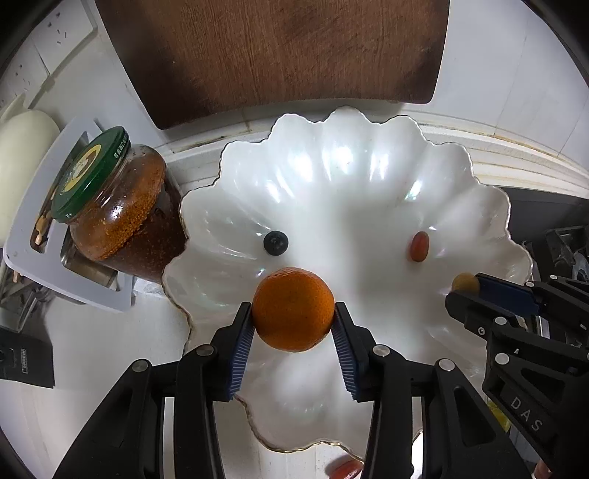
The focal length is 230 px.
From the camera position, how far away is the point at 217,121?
21.0 centimetres

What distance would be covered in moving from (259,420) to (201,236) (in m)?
0.136

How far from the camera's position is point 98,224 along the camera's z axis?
10.8 centimetres

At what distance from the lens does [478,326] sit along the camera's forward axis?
0.276 ft

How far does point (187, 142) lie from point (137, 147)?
114mm

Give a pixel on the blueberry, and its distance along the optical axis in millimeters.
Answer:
(275, 243), 194 millimeters

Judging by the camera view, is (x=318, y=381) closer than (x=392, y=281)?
Yes

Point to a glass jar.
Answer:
[122, 220]

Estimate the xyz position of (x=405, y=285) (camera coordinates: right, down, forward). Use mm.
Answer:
(99, 31, 176)

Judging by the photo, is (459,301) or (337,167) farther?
(337,167)

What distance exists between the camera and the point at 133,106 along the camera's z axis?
16.5 centimetres

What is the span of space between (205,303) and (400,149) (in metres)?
0.227

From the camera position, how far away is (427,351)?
145mm

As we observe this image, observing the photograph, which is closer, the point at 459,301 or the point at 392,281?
the point at 459,301

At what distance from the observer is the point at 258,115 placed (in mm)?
208

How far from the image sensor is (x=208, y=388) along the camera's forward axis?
0.206 feet

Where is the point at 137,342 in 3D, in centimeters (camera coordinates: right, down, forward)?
(-16.9, 10.2, 19.2)

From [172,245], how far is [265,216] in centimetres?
8.7

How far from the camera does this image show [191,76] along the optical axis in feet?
0.429

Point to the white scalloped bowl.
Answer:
[368,155]

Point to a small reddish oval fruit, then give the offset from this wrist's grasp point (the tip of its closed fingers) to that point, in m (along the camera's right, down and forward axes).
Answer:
(420,245), offset (0.112, -0.038, 0.043)
